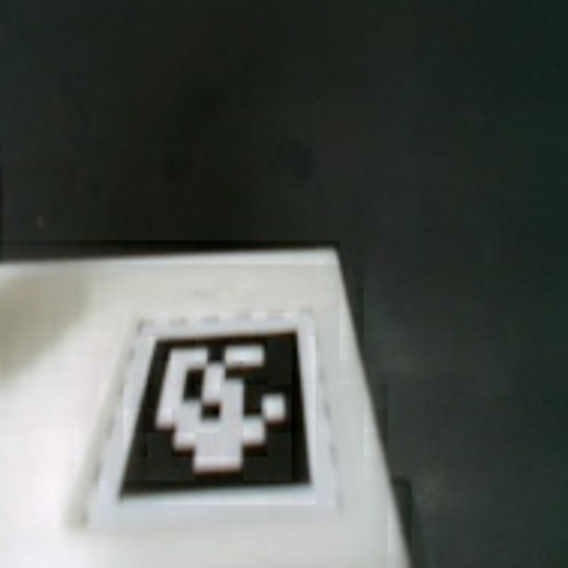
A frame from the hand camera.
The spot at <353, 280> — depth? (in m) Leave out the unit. 0.143
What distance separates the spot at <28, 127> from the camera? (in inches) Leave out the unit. 5.1
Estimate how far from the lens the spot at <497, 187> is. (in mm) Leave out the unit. 139
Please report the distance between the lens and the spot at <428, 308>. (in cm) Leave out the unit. 14.5
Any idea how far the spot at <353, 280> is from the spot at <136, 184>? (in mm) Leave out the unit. 65
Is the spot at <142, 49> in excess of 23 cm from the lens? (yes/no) No.
